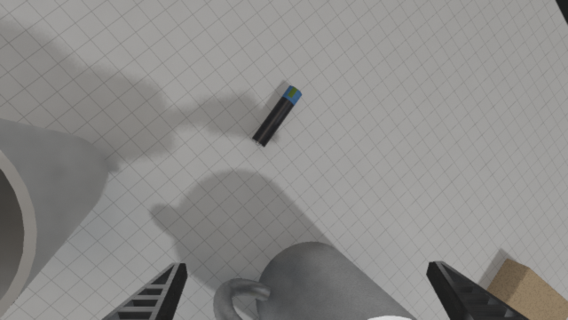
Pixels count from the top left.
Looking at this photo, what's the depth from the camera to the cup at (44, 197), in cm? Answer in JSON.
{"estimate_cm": 9.6}
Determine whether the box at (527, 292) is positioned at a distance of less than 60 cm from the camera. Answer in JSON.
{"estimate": true}
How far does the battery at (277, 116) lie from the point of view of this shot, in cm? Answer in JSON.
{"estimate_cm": 20.6}
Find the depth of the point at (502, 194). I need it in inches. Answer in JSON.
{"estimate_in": 10.7}
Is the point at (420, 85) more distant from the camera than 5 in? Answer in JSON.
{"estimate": true}
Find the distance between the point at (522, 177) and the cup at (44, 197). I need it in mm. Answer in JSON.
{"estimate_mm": 333}
